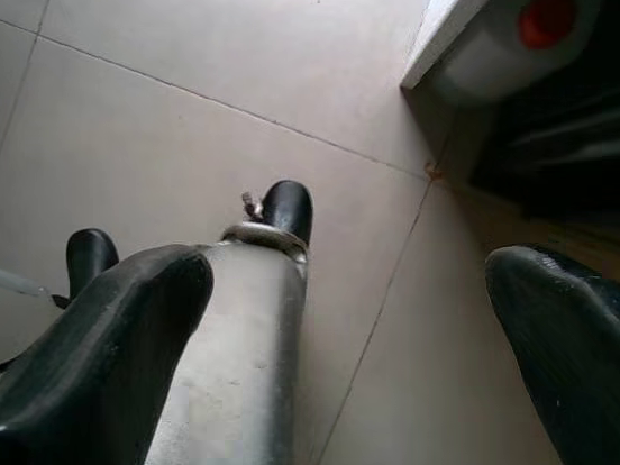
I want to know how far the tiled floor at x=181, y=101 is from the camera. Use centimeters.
65.2 cm, roughly.
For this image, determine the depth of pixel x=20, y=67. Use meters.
It's 0.657 m away.
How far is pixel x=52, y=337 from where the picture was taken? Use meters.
Its depth is about 0.063 m.
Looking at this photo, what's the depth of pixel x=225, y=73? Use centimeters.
Pixel x=225, y=73 sits about 64.5 cm away.
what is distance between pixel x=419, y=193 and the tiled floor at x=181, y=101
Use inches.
Approximately 14.5 in.
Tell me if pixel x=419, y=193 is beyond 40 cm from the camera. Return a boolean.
true
